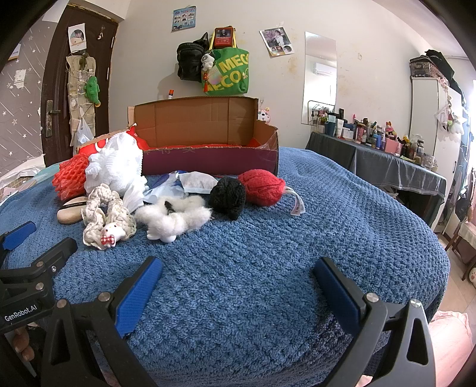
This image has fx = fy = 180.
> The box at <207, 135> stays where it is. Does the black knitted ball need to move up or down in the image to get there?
up
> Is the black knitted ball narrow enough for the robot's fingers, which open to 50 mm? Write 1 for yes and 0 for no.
1
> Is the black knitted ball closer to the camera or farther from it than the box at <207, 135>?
closer
